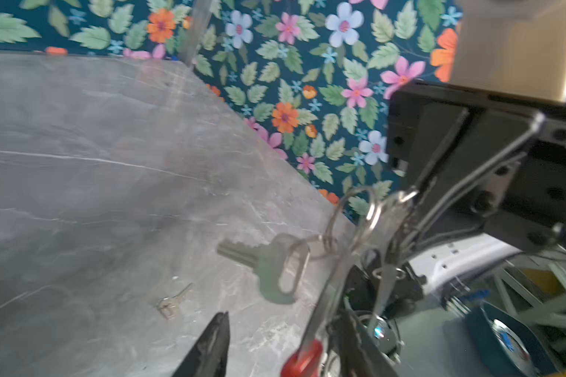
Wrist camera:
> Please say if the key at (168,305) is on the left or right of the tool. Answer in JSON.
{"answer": "left"}
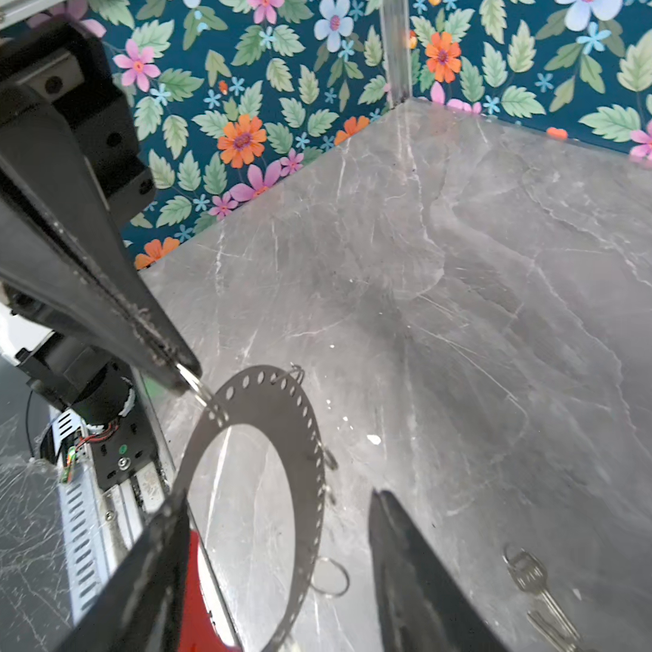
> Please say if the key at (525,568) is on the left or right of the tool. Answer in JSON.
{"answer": "right"}
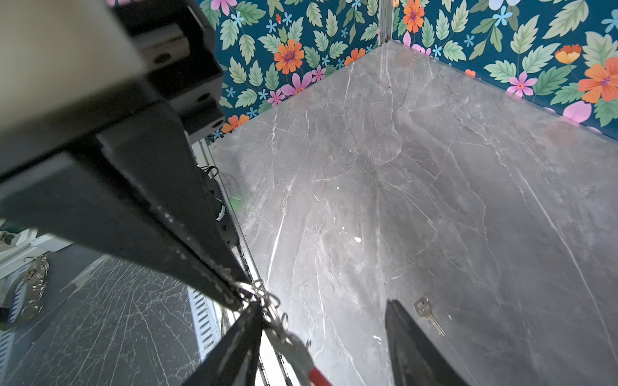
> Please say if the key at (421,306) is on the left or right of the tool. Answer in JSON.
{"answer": "right"}
